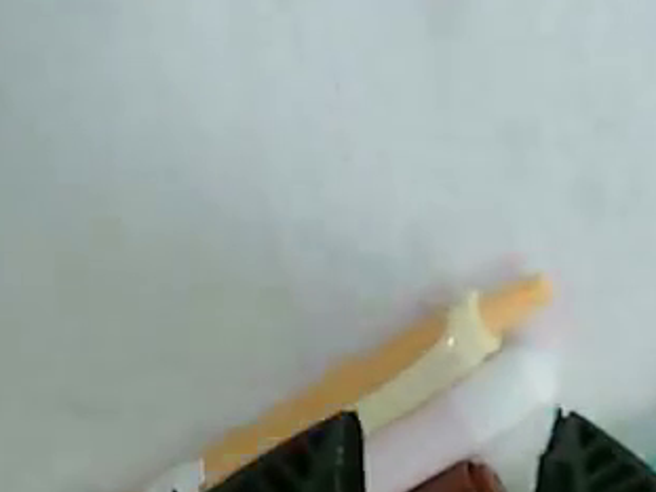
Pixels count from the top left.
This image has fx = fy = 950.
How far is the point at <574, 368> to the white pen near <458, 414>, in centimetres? Roughly 2.5 cm.
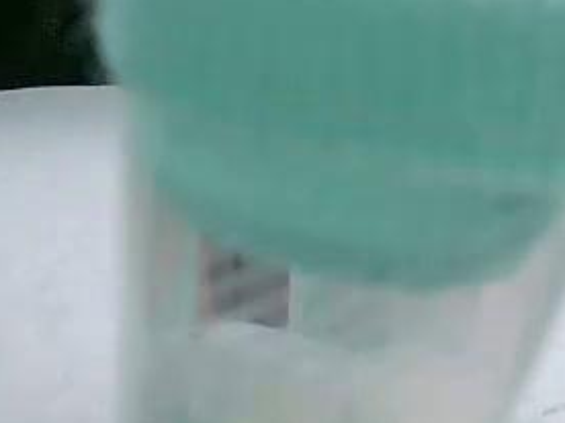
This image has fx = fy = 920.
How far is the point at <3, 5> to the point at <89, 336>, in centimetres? Roughly 36.6 cm.
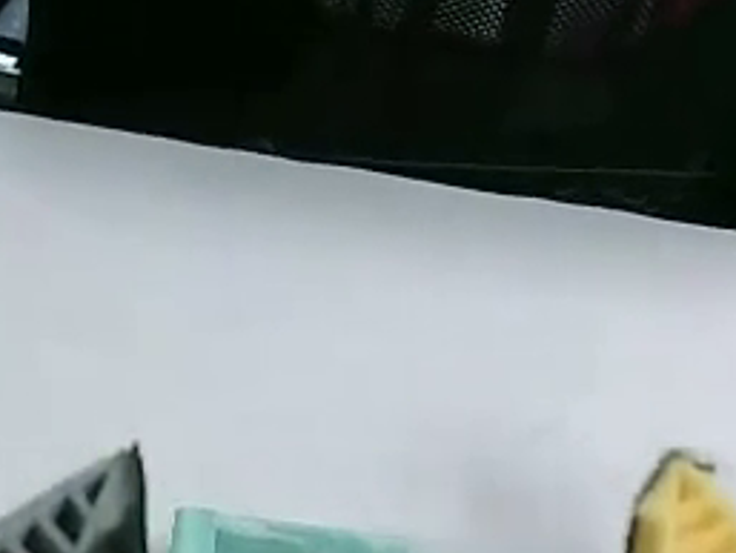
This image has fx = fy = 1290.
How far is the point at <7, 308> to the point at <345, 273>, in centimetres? Roughly 11.8 cm.
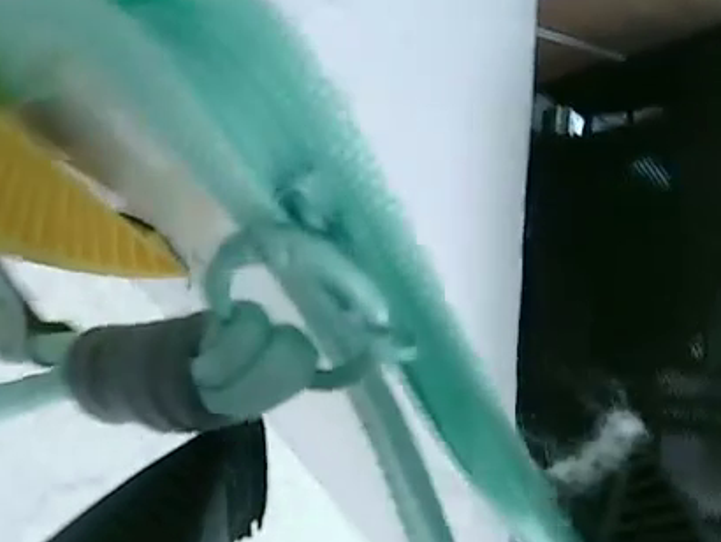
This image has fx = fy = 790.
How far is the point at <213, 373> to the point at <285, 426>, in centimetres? Roughly 33.5 cm.
